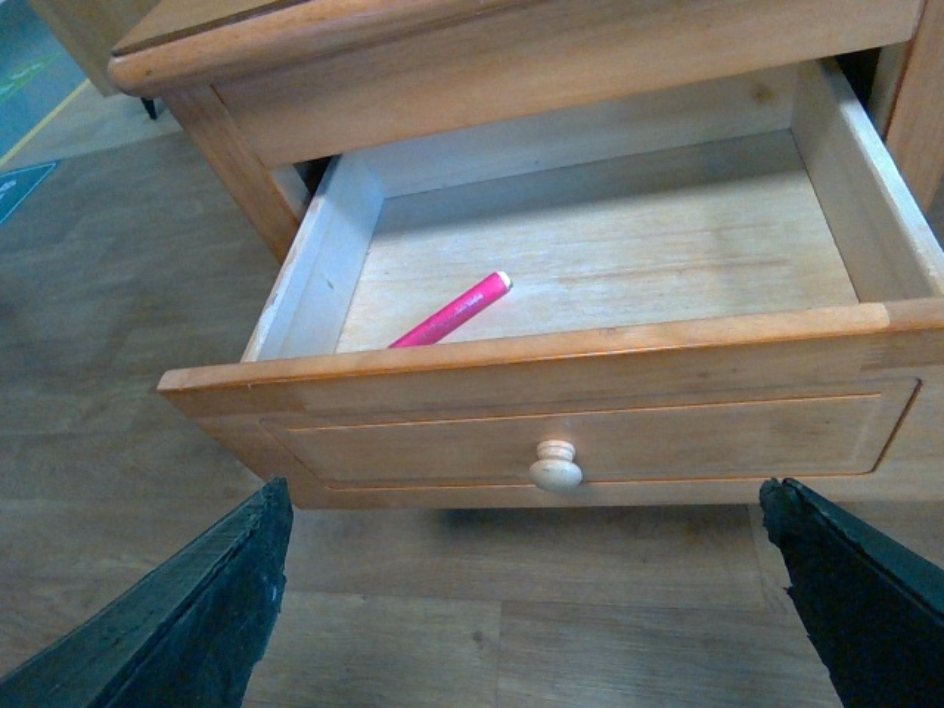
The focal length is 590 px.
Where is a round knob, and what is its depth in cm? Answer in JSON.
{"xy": [555, 472], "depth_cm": 26.7}
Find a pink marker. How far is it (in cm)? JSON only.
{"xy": [480, 295], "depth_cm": 39.7}
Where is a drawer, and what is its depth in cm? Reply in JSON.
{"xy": [719, 320], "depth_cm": 21.5}
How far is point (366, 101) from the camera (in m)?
0.347
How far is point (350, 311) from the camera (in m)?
0.436
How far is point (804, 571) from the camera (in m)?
0.091
